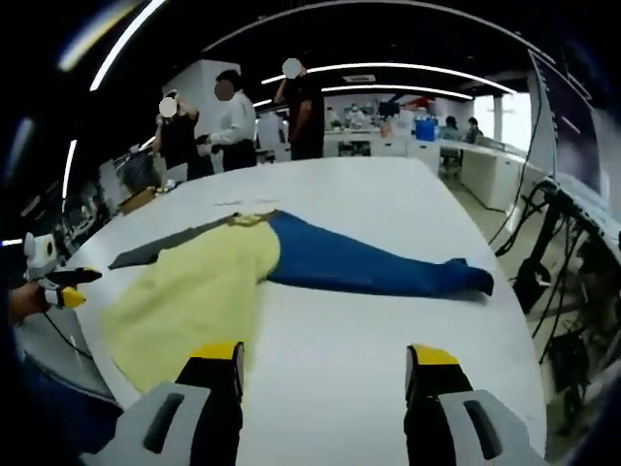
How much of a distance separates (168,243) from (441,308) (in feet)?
1.94

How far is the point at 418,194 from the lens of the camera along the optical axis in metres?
0.48

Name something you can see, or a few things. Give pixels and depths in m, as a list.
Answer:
- blue sleeve (360, 264): 0.285 m
- table (330, 199): 0.500 m

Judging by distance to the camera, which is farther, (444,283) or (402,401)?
(444,283)

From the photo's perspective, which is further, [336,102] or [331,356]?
[336,102]

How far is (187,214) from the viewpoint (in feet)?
1.96

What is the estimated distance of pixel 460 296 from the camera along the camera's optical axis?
21.1 centimetres

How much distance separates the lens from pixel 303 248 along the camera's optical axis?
0.34 meters

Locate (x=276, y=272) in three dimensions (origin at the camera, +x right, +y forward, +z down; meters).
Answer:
(-0.064, 0.288, 0.033)

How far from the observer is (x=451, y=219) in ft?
1.19

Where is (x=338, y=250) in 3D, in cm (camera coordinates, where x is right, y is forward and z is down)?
(2.7, 31.8, 0.3)

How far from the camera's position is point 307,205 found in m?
0.49

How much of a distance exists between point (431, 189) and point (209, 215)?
2.122 ft

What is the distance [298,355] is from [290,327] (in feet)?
0.12

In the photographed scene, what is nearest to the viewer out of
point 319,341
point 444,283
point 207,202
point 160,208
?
point 319,341

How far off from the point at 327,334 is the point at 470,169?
3.40m

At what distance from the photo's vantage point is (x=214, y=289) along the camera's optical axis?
10.67 inches

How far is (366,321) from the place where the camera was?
0.687 feet
